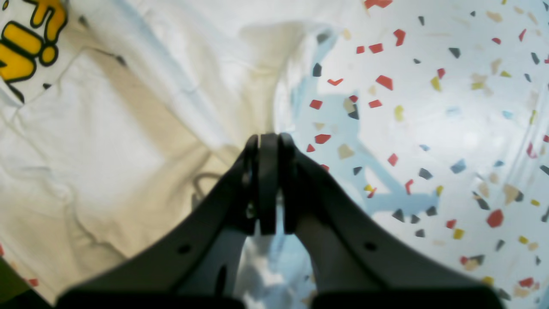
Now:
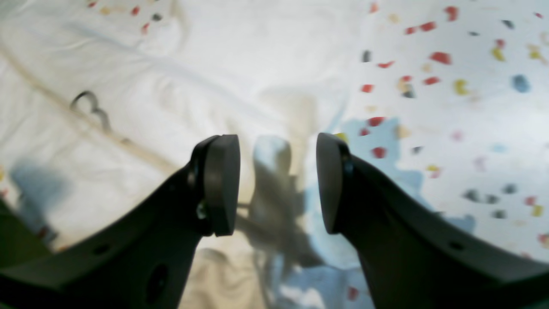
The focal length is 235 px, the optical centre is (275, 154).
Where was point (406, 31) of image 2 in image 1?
[357, 50]
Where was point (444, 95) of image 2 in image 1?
[384, 120]
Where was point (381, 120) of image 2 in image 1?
[327, 138]
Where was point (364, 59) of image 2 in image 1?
[315, 73]
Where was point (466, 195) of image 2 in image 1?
[393, 215]
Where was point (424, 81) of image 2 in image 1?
[369, 104]
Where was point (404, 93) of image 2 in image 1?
[349, 113]
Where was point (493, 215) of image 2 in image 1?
[416, 233]
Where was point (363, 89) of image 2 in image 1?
[312, 104]
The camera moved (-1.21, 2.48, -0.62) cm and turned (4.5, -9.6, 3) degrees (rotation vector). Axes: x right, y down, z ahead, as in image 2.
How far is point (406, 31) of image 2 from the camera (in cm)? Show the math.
Same point in image 1: (357, 50)
Lens distortion: small
With the camera's turn undone = (357, 50) rotated by (-4.5, 9.6, -3) degrees = (395, 59)
Disparity in y = 59 − 31 = 28 px
Pixels from centre = 59 − 154 = -95 px
Depth = (focal length × move down − pixels from centre × move ahead) / disparity = (235 × 2.48 − (-95) × (-0.62)) / 28 = (582.8 − 58.9) / 28 = 523.9 / 28 = 18.7 cm
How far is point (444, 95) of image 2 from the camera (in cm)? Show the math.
Same point in image 1: (384, 120)
Lens distortion: small
With the camera's turn undone = (384, 120) rotated by (-4.5, 9.6, -3) degrees = (433, 129)
Disparity in y = 129 − 95 = 34 px
Pixels from centre = 129 − 154 = -25 px
Depth = (focal length × move down − pixels from centre × move ahead) / disparity = (235 × 2.48 − (-25) × (-0.62)) / 34 = (582.8 − 15.5) / 34 = 567.3 / 34 = 16.7 cm
